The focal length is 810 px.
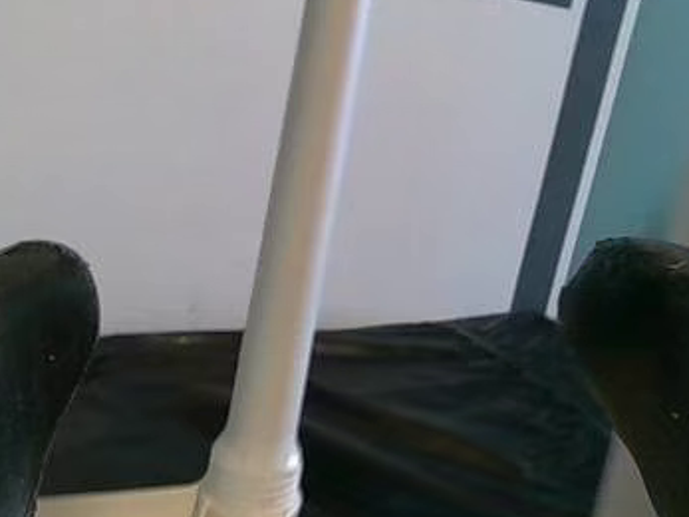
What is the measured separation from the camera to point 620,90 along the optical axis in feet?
3.245

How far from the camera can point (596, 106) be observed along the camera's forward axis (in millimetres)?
971

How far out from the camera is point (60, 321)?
0.086m

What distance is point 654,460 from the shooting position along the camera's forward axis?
88 millimetres

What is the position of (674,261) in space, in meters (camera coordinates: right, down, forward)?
(0.035, 0.000, 0.089)

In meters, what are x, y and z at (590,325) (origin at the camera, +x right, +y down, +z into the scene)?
(0.029, 0.008, 0.098)

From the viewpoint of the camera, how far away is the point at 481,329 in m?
0.962

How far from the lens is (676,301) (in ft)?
0.275

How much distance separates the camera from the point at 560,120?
946mm

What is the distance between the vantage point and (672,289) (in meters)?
0.085

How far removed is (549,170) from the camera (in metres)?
0.952
